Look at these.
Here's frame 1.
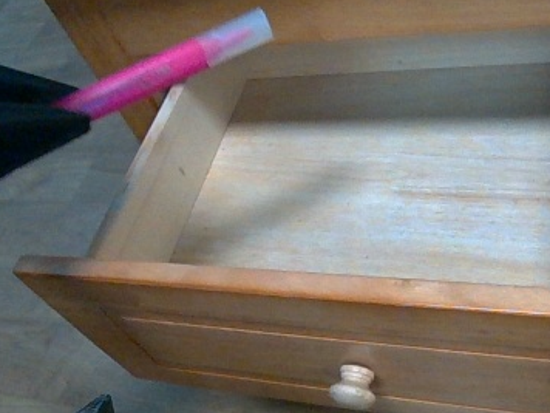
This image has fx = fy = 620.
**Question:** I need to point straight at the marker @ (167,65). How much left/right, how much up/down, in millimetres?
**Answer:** Left 75 mm, up 9 mm.

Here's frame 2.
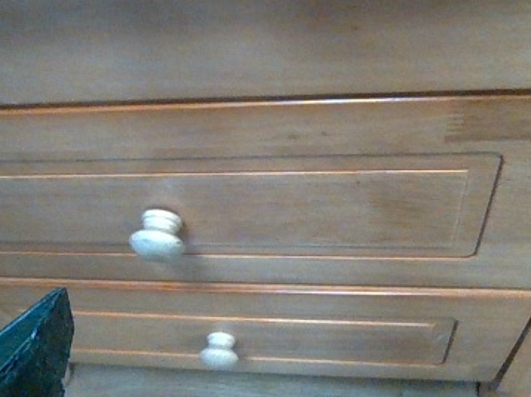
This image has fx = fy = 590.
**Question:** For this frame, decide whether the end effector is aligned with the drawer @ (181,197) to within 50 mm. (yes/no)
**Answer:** No.

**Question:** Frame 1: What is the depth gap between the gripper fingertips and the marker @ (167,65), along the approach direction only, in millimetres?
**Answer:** 227 mm.

